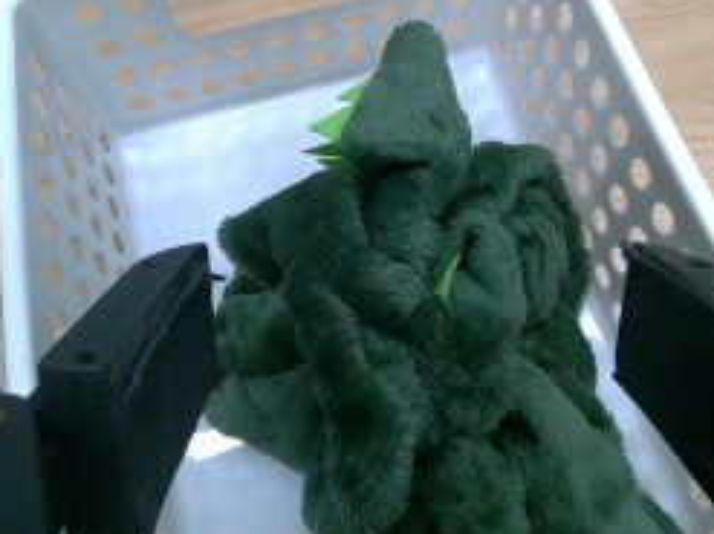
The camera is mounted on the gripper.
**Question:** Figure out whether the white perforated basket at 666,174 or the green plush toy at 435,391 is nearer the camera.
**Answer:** The green plush toy is in front.

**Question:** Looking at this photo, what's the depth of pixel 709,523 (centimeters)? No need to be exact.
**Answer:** About 18 centimeters from the camera.

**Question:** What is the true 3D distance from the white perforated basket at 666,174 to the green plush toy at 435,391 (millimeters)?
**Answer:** ~87 millimeters

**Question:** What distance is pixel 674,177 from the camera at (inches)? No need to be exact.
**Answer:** I'd say 6 inches.

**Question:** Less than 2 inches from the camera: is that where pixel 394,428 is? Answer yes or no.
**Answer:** no

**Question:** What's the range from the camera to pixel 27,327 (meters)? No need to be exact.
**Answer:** Pixel 27,327 sits about 0.15 meters away.

